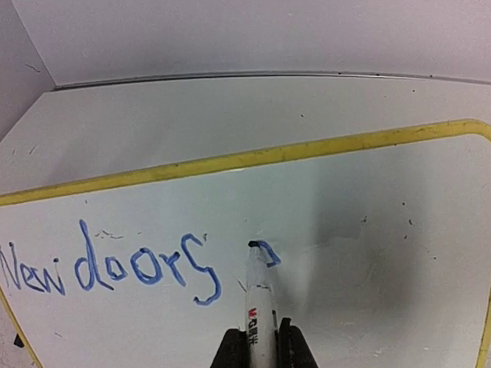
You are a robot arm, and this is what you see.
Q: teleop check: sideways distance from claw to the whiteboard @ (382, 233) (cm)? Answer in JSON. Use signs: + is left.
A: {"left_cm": -4.8}
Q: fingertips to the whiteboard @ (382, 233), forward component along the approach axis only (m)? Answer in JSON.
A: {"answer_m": 0.048}
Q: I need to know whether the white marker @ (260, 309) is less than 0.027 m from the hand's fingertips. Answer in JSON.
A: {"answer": true}
